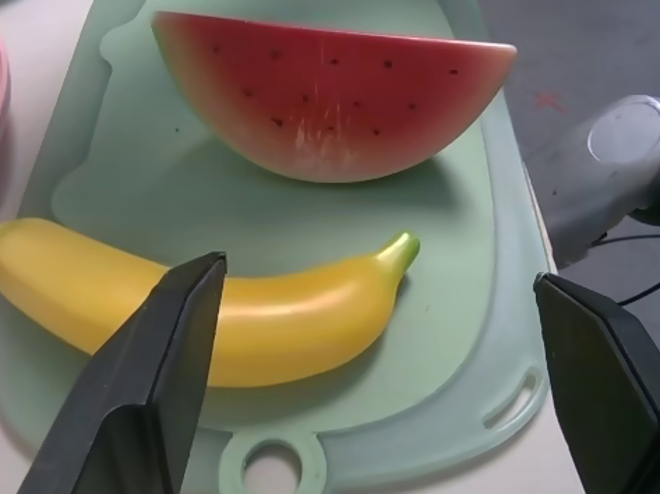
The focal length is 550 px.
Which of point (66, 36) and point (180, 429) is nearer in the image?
point (180, 429)

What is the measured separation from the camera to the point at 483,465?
178 mm

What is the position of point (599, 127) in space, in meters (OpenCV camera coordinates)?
(0.235, -0.104, 0.477)

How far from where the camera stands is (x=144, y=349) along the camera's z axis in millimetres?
88

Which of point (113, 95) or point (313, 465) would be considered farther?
point (113, 95)

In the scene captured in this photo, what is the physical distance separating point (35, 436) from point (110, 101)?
157 mm

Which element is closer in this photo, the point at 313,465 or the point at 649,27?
the point at 313,465

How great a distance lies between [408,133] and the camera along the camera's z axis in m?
0.216

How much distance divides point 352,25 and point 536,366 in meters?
0.205

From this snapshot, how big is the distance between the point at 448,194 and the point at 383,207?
0.029 metres

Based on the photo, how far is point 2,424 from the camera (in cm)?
18.5

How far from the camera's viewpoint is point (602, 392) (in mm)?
93

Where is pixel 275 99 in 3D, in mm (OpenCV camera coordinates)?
(-20, -55, 208)

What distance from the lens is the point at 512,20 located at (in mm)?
1449

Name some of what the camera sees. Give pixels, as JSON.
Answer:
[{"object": "banana", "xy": [225, 314]}]

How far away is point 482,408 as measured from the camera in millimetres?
186

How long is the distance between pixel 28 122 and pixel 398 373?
0.206 m

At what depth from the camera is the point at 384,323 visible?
187 mm
